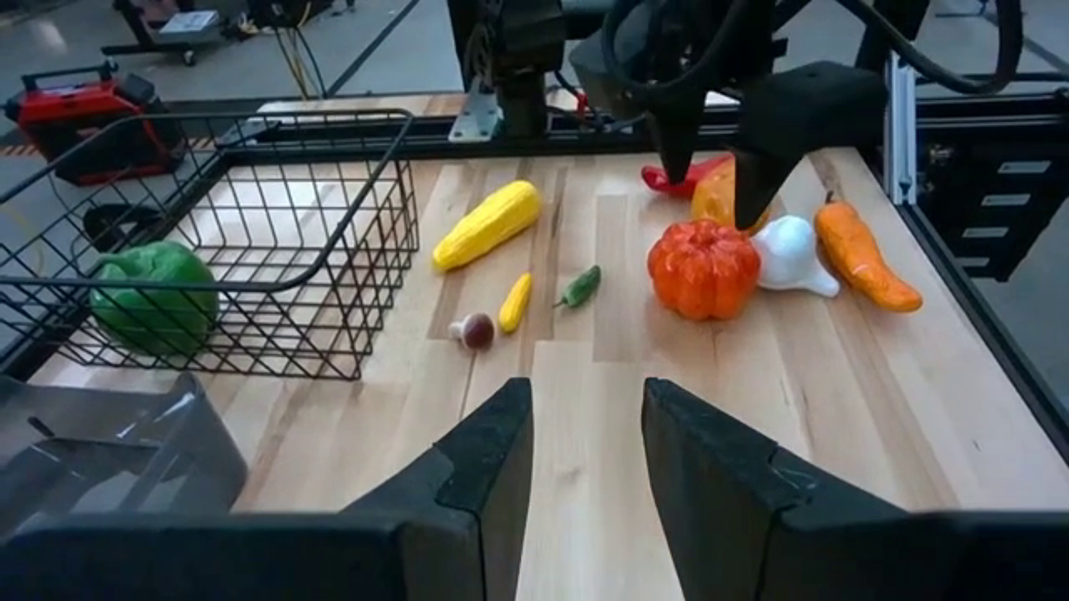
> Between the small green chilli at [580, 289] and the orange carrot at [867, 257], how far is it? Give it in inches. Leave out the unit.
8.6
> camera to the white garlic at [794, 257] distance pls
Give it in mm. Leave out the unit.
401
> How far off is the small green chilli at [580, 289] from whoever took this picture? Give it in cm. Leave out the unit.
43.4
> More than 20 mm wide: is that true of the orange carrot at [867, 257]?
Yes.
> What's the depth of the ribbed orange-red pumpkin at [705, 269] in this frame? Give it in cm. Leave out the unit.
38.1
